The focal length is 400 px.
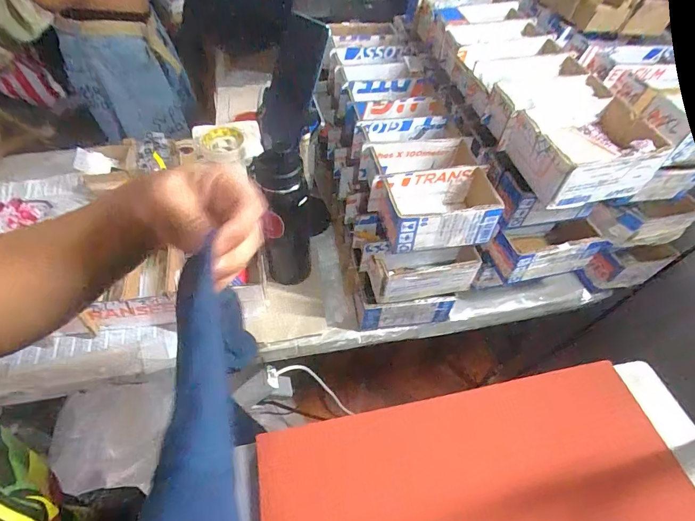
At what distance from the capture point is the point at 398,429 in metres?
0.452

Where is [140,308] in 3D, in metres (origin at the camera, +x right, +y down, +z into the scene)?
(-0.327, 0.075, 0.634)

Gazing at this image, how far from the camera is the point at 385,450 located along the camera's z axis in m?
0.446

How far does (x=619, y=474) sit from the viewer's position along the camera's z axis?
1.422 ft

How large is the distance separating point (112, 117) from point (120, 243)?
1100 millimetres

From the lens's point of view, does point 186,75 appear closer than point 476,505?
No

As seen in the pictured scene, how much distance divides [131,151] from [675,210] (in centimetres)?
107.1

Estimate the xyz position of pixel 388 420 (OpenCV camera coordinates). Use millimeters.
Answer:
(47, 183, 457)

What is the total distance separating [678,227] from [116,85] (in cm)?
132.3

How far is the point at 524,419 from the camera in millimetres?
459

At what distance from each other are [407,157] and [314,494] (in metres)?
0.499

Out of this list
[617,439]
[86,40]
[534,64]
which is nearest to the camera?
[617,439]

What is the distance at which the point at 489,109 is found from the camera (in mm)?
633

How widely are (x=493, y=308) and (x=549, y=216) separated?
19.2 cm

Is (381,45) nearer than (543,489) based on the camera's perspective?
No

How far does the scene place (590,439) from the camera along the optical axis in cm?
45.3

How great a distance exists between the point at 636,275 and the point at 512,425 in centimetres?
47.7

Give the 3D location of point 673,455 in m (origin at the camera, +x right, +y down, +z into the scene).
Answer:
(0.370, 0.221, 0.455)

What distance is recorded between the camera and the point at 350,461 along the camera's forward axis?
446 mm

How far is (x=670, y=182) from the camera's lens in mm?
629

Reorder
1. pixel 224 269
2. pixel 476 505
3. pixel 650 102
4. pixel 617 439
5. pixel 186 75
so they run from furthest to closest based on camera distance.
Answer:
pixel 186 75 → pixel 650 102 → pixel 617 439 → pixel 476 505 → pixel 224 269

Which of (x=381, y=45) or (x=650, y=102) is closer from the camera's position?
(x=650, y=102)

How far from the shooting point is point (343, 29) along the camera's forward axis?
0.887m
